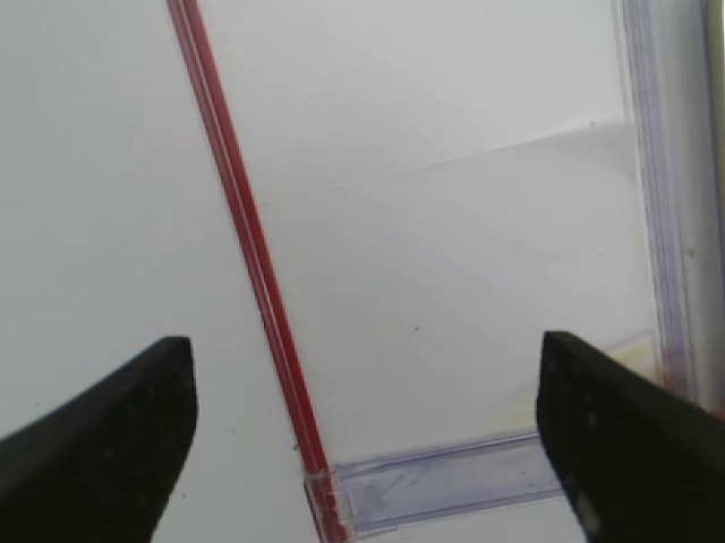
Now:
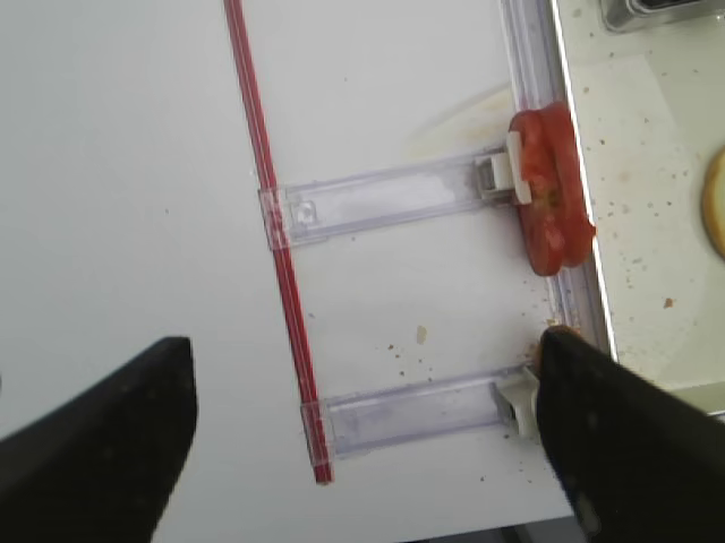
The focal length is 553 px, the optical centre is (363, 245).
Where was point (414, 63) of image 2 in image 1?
[509, 308]
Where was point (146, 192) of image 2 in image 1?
hidden
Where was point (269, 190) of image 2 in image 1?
[311, 467]
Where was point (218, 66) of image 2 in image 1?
[229, 318]
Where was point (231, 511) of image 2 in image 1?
out of view
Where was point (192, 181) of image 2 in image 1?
[207, 459]
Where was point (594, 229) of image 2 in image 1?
out of view
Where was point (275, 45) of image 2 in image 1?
[309, 289]
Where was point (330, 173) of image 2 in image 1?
[392, 445]
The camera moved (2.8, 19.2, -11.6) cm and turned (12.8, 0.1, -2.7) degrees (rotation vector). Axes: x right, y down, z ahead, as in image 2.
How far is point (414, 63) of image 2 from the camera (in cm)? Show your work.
Same point in image 1: (509, 308)
Lens distortion: small
With the camera's turn undone = (509, 308) rotated by (-12.8, -0.1, 2.7) degrees = (510, 446)
Shift in y = 446 - 63 = 383 px
Pixels from centre = 446 - 245 = 201 px
Depth = (focal length * move down - pixels from centre * move ahead) / shift = (553 * 19.2 - 201 * (-11.6)) / 383 = (10617.6 - (-2331.6)) / 383 = 12949.2 / 383 = 33.8 cm
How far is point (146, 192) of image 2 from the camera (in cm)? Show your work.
Same point in image 1: hidden, so can't triangulate
Estimated depth ~ 35.0 cm
